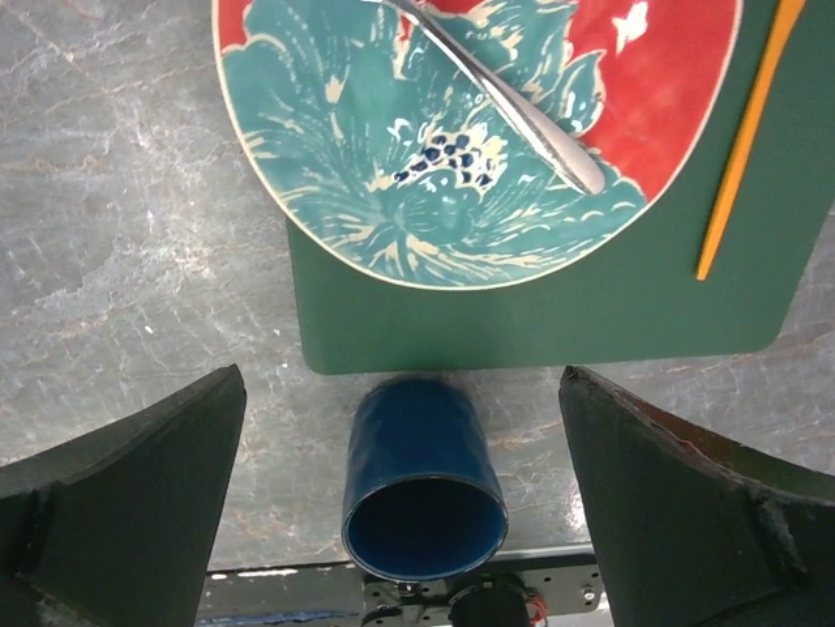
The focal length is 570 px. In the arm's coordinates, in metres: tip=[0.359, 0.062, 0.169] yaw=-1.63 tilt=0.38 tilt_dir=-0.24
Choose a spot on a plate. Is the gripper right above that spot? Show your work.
Plate: pixel (399, 173)
Going straight down, the gripper lands at: (381, 205)
Offset right in the image: about 0.009 m
Offset up in the image: about 0.015 m
Image right, in the arm's axes = (cos(yaw), sin(yaw)) = (cos(-1.63), sin(-1.63)) = (-0.059, -0.998)
Image up, in the arm's axes = (-sin(yaw), cos(yaw)) = (0.998, -0.059)
Move = offset right * image right + offset up * image up = 0.009 * (-0.059, -0.998) + 0.015 * (0.998, -0.059) = (0.014, -0.010) m
New position = tip + move = (0.359, 0.062) + (0.014, -0.010) = (0.373, 0.052) m
Distance to move = sqrt(0.014^2 + (-0.010)^2) = 0.017 m
Lined up (within 0.02 m)? 0.017 < 0.02, so yes
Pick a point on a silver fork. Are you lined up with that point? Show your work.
Silver fork: pixel (557, 149)
Going straight down, the gripper lands at: (381, 205)
Offset right in the image: about 0.082 m
Offset up in the image: about 0.028 m
Image right, in the arm's axes = (cos(yaw), sin(yaw)) = (cos(-1.63), sin(-1.63)) = (-0.059, -0.998)
Image up, in the arm's axes = (-sin(yaw), cos(yaw)) = (0.998, -0.059)
Move = offset right * image right + offset up * image up = 0.082 * (-0.059, -0.998) + 0.028 * (0.998, -0.059) = (0.023, -0.083) m
New position = tip + move = (0.359, 0.062) + (0.023, -0.083) = (0.382, -0.021) m
Distance to move = sqrt(0.023^2 + (-0.083)^2) = 0.086 m
Lined up (within 0.02 m)? 0.086 >= 0.02, so no
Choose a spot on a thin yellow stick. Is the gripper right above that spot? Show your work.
Thin yellow stick: pixel (761, 92)
Going straight down, the gripper lands at: (381, 205)
Offset right in the image: about 0.186 m
Offset up in the image: about 0.050 m
Image right, in the arm's axes = (cos(yaw), sin(yaw)) = (cos(-1.63), sin(-1.63)) = (-0.059, -0.998)
Image up, in the arm's axes = (-sin(yaw), cos(yaw)) = (0.998, -0.059)
Move = offset right * image right + offset up * image up = 0.186 * (-0.059, -0.998) + 0.050 * (0.998, -0.059) = (0.039, -0.189) m
New position = tip + move = (0.359, 0.062) + (0.039, -0.189) = (0.398, -0.127) m
Distance to move = sqrt(0.039^2 + (-0.189)^2) = 0.193 m
Lined up (within 0.02 m)? 0.193 >= 0.02, so no
